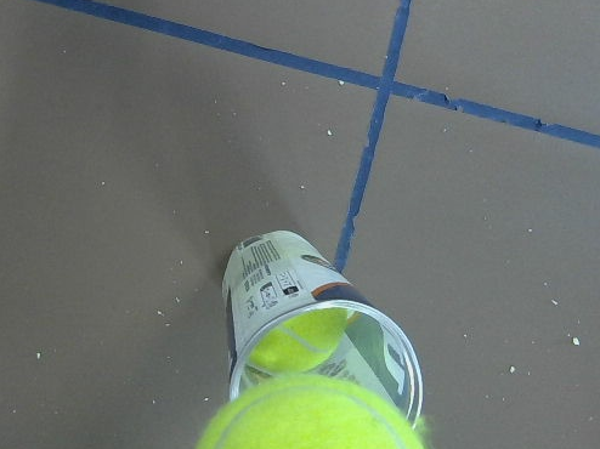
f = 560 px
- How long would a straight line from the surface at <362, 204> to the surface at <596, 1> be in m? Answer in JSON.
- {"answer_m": 0.237}
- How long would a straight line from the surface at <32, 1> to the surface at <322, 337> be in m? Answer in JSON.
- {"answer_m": 0.298}
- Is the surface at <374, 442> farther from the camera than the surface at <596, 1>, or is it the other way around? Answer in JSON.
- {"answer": "surface at <596, 1>"}
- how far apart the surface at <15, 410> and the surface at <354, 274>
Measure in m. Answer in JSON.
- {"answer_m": 0.274}
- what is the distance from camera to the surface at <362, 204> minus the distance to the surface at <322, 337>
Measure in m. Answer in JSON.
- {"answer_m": 0.119}
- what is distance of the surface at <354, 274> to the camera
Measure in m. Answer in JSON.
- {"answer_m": 0.439}
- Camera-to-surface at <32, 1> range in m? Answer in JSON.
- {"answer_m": 0.374}
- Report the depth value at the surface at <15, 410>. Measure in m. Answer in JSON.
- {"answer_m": 0.415}
